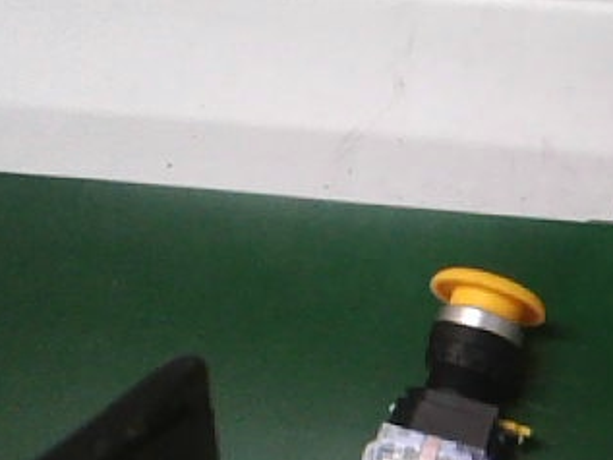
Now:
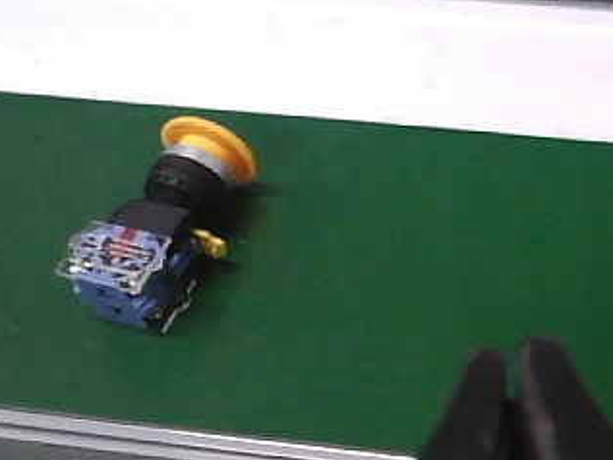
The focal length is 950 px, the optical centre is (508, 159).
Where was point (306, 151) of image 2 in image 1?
[241, 244]
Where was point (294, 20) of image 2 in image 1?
[241, 1]
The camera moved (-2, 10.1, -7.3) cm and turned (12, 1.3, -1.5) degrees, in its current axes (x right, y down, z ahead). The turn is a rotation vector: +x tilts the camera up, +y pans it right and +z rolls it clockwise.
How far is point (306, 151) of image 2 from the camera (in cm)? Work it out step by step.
In image 1: (241, 244)
Lens distortion: small
Corrected for the turn = (241, 244) rotated by (-12, -1.3, 1.5) degrees = (201, 445)
Parallax in y = 445 − 151 = 294 px
Pixels from centre = 445 − 159 = 286 px
Depth = (focal length × move down − pixels from centre × move ahead) ÷ parallax = (950 × 10.1 − 286 × (-7.3)) ÷ 294 = (9595 − (-2087.8)) ÷ 294 = 11682.8 ÷ 294 = 39.7 cm
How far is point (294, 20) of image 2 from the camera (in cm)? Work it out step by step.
In image 1: (241, 1)
Lens distortion: small
Corrected for the turn = (241, 1) rotated by (-12, -1.3, 1.5) degrees = (223, 194)
Parallax in y = 194 − 20 = 174 px
Pixels from centre = 194 − 159 = 35 px
Depth = (focal length × move down − pixels from centre × move ahead) ÷ parallax = (950 × 10.1 − 35 × (-7.3)) ÷ 174 = (9595 − (-255.5)) ÷ 174 = 9850.5 ÷ 174 = 56.6 cm
